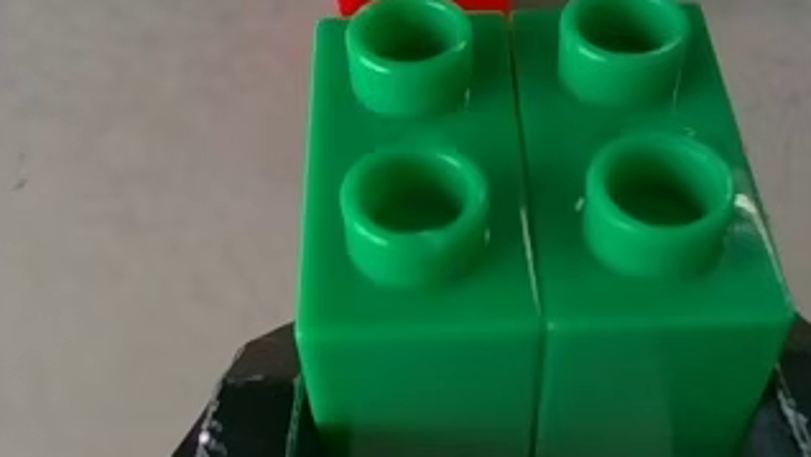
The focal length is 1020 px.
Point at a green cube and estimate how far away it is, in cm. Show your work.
Location: (419, 315)
Edge pixels: (302, 238), (524, 228)
Apparent size = sqrt((524 - 302)^2 + (238 - 228)^2) = 222 px
Physical size: about 1.6 cm
Distance = focal length * physical size / apparent size = 1020 * 1.6 / 222 = 7.4 cm
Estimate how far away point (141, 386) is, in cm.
13.9
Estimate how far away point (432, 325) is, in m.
0.07
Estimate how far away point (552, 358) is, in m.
0.07
